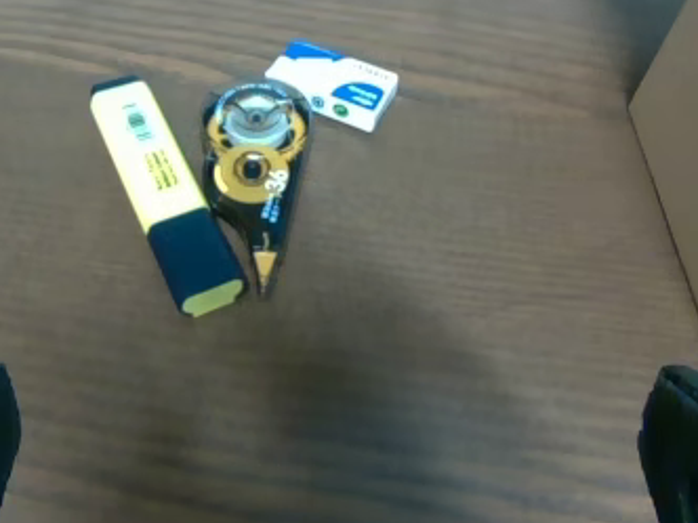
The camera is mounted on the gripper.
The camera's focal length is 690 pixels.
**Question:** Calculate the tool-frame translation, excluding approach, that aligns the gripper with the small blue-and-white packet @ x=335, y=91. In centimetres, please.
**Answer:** 0.5 cm right, 3.2 cm down.

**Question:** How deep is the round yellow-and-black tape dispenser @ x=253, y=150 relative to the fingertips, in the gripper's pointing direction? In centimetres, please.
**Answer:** Approx. 17.6 cm.

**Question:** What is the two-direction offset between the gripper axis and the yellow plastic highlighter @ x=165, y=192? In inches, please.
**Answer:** 2.3 in left, 2.0 in down.

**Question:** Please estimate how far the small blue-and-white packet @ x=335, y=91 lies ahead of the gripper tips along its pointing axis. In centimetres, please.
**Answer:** Approx. 21.2 cm.

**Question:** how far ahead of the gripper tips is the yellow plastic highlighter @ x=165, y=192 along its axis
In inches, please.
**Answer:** Approx. 6.0 in.

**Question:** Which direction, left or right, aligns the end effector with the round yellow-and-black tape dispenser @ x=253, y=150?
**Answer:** Left.

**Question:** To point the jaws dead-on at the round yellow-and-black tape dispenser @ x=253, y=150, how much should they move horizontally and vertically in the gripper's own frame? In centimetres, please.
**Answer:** 2.8 cm left, 4.4 cm down.

